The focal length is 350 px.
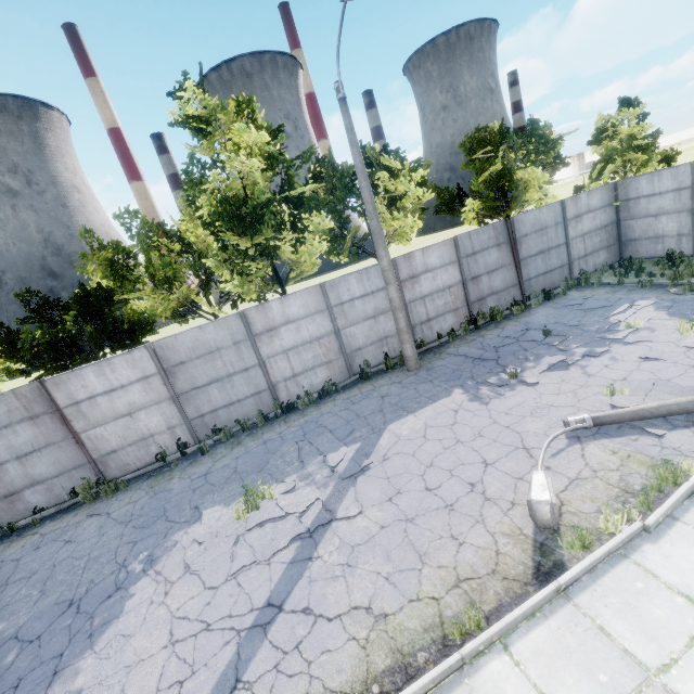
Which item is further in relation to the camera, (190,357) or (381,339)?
(381,339)

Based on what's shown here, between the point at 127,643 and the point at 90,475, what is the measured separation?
6991mm

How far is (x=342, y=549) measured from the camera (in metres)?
5.93

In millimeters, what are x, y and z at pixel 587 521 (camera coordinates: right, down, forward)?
(3529, 2557, 5098)

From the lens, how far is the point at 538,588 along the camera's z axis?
4.45m

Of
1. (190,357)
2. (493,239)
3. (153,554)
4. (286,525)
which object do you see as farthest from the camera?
(493,239)

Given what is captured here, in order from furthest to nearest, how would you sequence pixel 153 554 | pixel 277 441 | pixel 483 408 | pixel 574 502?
1. pixel 277 441
2. pixel 483 408
3. pixel 153 554
4. pixel 574 502

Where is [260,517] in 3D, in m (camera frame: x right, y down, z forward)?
(-1.80, 3.56, 7.24)

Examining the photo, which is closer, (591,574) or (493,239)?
(591,574)

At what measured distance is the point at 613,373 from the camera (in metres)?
8.38

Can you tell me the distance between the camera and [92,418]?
34.1 ft

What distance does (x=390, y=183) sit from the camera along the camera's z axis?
17422 mm

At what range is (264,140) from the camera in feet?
37.8

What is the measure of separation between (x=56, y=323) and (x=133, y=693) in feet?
46.1

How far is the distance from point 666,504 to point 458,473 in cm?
302

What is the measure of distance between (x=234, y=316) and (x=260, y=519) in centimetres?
641

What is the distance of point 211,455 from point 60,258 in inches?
2833

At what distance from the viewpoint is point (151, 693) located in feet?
15.3

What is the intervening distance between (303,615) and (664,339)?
1068cm

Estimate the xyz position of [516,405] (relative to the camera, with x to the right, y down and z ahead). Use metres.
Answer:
(4.09, 1.40, 8.36)

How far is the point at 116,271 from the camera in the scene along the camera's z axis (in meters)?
14.1

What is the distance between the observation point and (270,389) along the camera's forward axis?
12.1m

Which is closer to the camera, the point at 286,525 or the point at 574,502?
the point at 574,502
